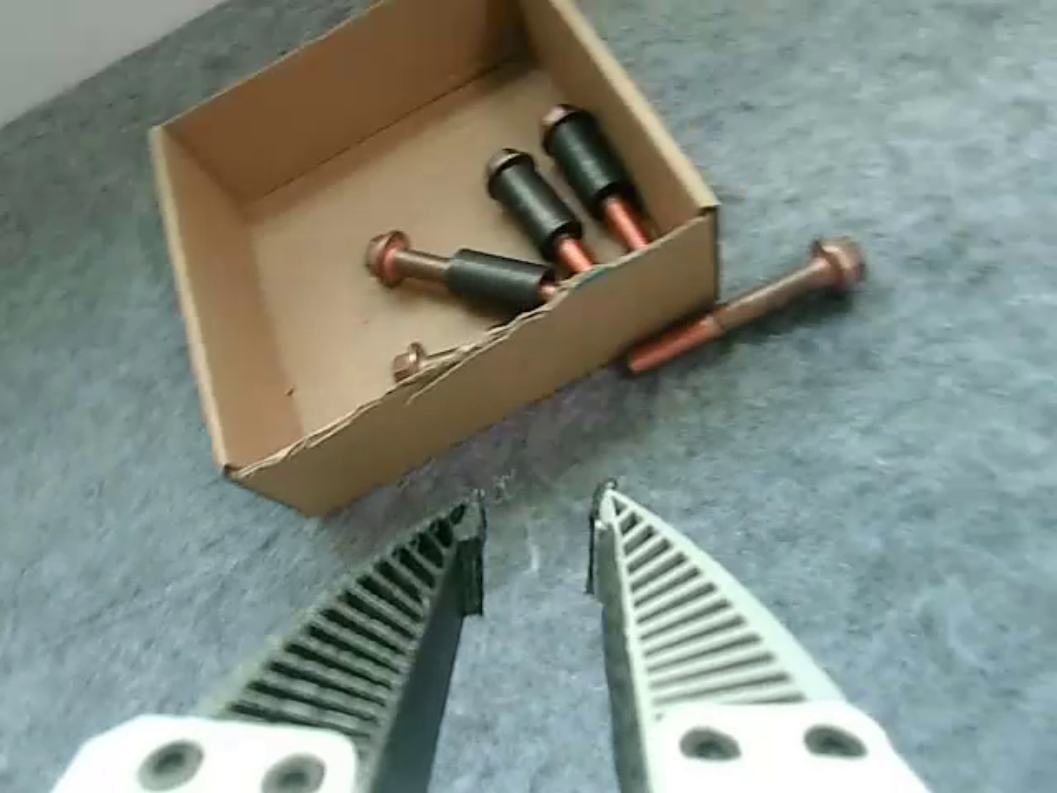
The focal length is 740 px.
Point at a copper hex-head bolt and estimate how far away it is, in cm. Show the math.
Pixel: (834, 268)
Opposite edges: (661, 334), (861, 253)
Span in pixels = sqrt((861 - 661)^2 + (334 - 253)^2) = 216 px
Physical span: about 6.2 cm
Distance = focal length * physical span / span in pixels = 740 * 6.2 / 216 = 21.2 cm
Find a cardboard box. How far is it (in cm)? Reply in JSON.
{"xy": [365, 136], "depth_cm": 31.3}
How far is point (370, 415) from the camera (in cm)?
20.6
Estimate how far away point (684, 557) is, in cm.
11.4
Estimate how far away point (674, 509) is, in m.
0.218
